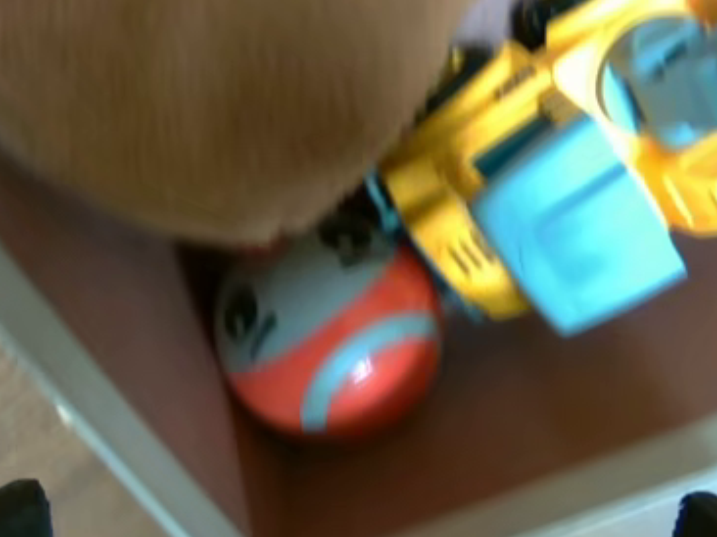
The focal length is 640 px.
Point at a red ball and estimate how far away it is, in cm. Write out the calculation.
Pixel: (330, 312)
Opposite edges: (234, 386), (434, 286)
Span in the image = sqrt((434 - 234)^2 + (386 - 286)^2) = 224 px
True span: about 5.4 cm
Depth = focal length * true span / span in the image = 640 * 5.4 / 224 = 15.4 cm
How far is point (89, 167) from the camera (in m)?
0.098
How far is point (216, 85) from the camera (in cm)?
9.4
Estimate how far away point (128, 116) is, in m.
0.094
